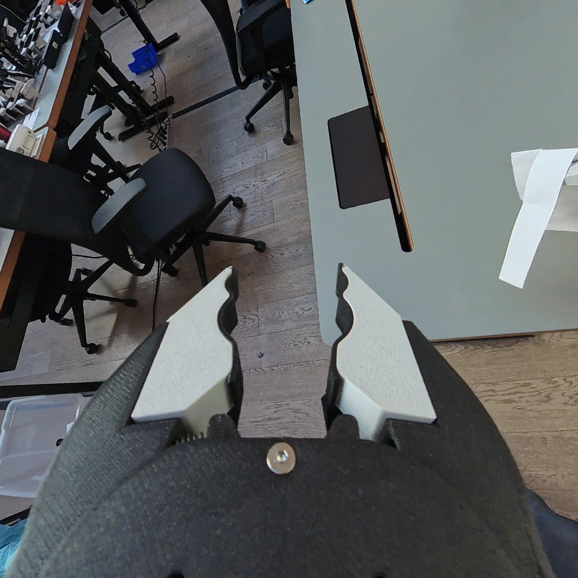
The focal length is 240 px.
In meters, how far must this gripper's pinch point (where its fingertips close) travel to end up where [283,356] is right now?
1.12

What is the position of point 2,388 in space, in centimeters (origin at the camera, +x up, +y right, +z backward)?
(-42.8, -122.7, -104.0)

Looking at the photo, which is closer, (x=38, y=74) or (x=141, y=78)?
(x=38, y=74)

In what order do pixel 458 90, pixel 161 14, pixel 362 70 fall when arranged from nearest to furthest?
pixel 458 90, pixel 362 70, pixel 161 14

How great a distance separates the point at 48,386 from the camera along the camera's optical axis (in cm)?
118.0

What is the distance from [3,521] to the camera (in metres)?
0.82

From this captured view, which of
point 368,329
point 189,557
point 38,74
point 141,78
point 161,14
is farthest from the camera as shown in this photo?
point 161,14

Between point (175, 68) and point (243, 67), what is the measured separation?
1.76 metres

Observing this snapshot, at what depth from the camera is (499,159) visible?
42.2cm

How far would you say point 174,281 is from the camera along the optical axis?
1.59m

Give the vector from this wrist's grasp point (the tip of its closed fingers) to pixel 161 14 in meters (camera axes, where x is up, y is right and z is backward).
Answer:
(3.302, -1.542, -2.775)

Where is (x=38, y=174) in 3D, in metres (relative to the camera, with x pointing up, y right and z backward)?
(0.441, -0.965, -0.934)

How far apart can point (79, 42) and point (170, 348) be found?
2225mm

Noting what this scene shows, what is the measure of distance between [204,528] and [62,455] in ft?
0.13

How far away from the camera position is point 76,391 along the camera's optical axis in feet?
4.22

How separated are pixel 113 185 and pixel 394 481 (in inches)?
109.28

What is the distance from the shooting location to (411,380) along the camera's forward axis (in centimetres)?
7.0

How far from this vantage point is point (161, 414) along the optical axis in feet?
0.20

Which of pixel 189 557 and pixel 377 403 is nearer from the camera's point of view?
pixel 189 557

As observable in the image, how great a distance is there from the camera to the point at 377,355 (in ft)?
0.25

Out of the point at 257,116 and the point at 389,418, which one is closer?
the point at 389,418

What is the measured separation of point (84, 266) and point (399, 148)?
2.35 m

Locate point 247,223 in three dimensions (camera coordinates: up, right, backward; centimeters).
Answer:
(41.5, -26.4, -154.5)

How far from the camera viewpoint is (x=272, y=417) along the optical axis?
1.14 metres

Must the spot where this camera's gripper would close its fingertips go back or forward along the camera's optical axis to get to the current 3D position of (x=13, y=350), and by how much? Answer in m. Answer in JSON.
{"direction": "forward", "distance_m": 0.726}

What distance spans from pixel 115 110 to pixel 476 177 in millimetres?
3448

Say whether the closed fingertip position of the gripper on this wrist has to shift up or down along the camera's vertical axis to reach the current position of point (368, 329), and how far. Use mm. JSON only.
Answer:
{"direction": "down", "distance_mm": 29}
